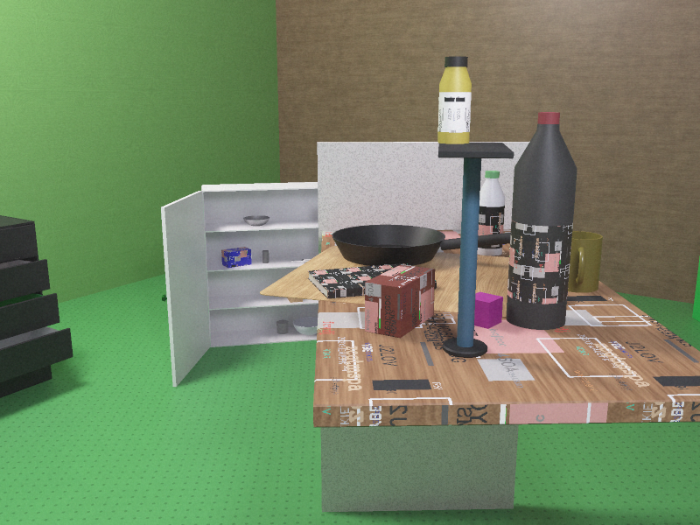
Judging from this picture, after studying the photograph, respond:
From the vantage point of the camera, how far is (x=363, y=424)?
78.6 cm

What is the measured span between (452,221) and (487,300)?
747 millimetres

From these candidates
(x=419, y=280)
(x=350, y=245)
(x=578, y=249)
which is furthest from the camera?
(x=350, y=245)

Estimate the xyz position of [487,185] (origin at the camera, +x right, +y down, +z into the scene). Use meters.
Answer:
(0.290, -0.161, 1.461)

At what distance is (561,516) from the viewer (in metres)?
1.921

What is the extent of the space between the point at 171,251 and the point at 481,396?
205.6 centimetres

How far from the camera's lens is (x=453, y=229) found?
176.0 cm

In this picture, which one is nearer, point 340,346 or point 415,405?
point 415,405

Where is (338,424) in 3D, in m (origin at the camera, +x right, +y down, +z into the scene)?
(-0.013, 0.184, 0.785)

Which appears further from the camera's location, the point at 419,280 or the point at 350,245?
the point at 350,245

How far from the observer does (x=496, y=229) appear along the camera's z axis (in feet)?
4.820

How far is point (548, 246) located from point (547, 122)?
17.5 centimetres

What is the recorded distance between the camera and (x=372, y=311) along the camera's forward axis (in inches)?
39.45

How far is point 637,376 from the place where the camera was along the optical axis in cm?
85.5

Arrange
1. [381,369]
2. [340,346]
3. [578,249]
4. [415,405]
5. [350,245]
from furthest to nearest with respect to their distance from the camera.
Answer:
[350,245] > [578,249] > [340,346] > [381,369] > [415,405]

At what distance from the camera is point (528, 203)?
3.232 ft

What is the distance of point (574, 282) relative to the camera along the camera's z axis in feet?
3.964

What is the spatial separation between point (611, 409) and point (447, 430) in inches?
44.96

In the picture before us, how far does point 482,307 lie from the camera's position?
1026 millimetres

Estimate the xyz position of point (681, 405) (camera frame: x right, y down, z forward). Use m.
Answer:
(0.378, 0.163, 0.791)

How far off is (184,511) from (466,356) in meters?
1.336

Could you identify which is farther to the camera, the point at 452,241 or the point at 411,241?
the point at 411,241

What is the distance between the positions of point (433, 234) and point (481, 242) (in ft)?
0.515
